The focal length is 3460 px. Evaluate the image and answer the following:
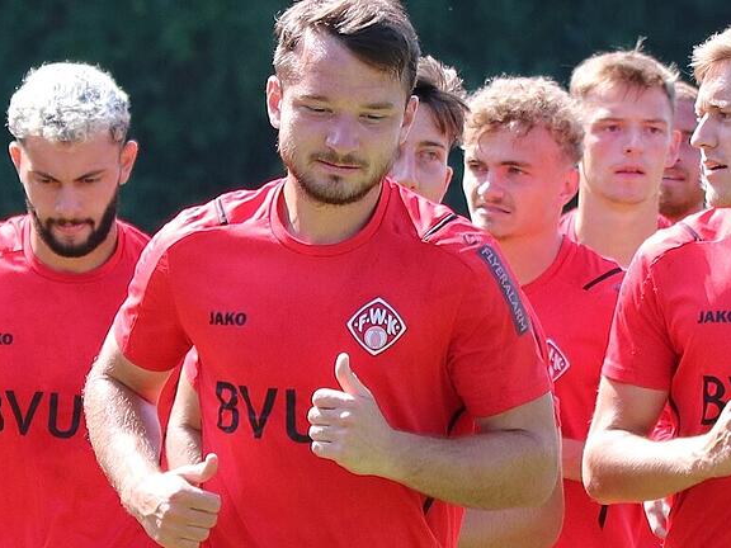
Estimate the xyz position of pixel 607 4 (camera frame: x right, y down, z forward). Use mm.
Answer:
(1675, -1869, 23994)

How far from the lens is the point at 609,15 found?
78.6 ft

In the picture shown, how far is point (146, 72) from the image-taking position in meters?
24.4

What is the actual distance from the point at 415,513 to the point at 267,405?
1.27ft

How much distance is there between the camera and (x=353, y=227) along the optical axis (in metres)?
7.39

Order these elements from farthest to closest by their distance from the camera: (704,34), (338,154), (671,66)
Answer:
(704,34) → (671,66) → (338,154)

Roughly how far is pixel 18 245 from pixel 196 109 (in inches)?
565

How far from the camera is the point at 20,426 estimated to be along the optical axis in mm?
9675

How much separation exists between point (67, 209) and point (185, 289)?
94.5 inches

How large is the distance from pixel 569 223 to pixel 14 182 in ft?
38.6

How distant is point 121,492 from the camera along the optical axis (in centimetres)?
737

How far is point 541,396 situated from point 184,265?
2.79ft

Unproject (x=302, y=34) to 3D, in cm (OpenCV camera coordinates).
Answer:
(-13, -50, 728)

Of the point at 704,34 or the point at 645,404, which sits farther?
the point at 704,34

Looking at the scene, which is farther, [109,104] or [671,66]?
[671,66]

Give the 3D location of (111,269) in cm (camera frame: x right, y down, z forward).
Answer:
(-74, -1, 1005)

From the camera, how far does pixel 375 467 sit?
6.80 meters

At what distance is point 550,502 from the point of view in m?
8.23

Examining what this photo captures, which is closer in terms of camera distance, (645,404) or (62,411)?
(645,404)

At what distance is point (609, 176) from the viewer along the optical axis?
1208 cm

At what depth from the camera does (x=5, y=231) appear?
1038 cm

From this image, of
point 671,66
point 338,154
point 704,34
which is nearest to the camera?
point 338,154

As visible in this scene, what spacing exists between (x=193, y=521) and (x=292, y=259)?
0.72 meters
